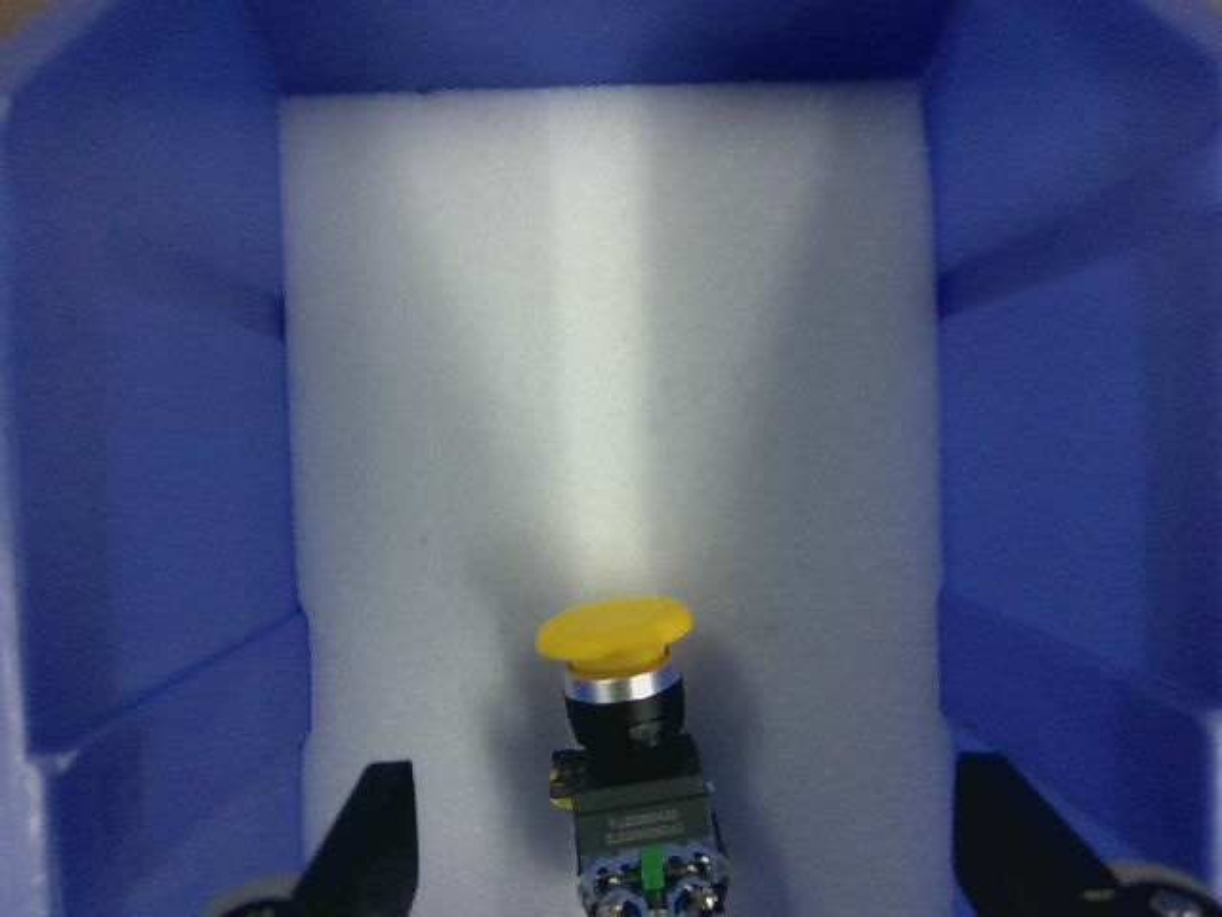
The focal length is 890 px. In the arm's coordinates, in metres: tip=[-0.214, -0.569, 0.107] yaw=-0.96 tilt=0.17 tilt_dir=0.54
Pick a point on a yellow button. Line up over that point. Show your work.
Yellow button: at (621, 734)
Where the gripper would land: (663, 714)
Error right in the picture ≈ -0.011 m
Error up in the picture ≈ -0.005 m
Picture right, in the arm's axes = (cos(yaw), sin(yaw)) = (cos(-0.96), sin(-0.96)) = (0.574, -0.819)
Picture up, in the arm's axes = (-sin(yaw), cos(yaw)) = (0.819, 0.574)
Move = error right × picture right + error up × picture up = -0.011 × (0.574, -0.819) + (-0.005) × (0.819, 0.574) = (-0.010, 0.006) m
Target = tip + move = (-0.214, -0.569) + (-0.010, 0.006) = (-0.224, -0.563) m
Length of the move = √((-0.010)² + 0.006²) = 0.012 m
Lined up before the move (within 0.02 m)? 0.012 < 0.02, so yes
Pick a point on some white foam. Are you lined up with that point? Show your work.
White foam: at (611, 325)
Where the gripper would land: (663, 714)
Error right in the picture ≈ -0.010 m
Error up in the picture ≈ 0.099 m
Picture right, in the arm's axes = (cos(yaw), sin(yaw)) = (cos(-0.96), sin(-0.96)) = (0.574, -0.819)
Picture up, in the arm's axes = (-sin(yaw), cos(yaw)) = (0.819, 0.574)
Move = error right × picture right + error up × picture up = -0.010 × (0.574, -0.819) + 0.099 × (0.819, 0.574) = (0.075, 0.065) m
Target = tip + move = (-0.214, -0.569) + (0.075, 0.065) = (-0.139, -0.504) m
Length of the move = √(0.075² + 0.065²) = 0.099 m
Lined up (within 0.02 m)? 0.099 ≥ 0.02, so no
